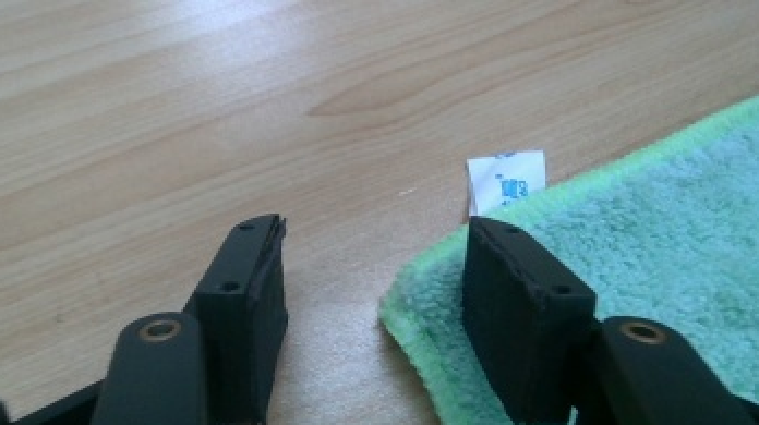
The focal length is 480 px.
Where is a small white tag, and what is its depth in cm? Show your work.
Location: (509, 173)
Edges: (469, 186), (543, 178)
Size in the image = √((543 - 469)² + (186 - 178)²) = 74 px
Actual size ≈ 2.1 cm
Depth = focal length · actual size / size in the image = 480 · 2.1 / 74 = 13.6 cm
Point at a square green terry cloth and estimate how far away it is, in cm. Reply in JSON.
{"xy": [672, 227], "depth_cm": 11.3}
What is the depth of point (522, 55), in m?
0.154
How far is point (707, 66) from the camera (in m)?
0.155
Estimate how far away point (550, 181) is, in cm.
13.2
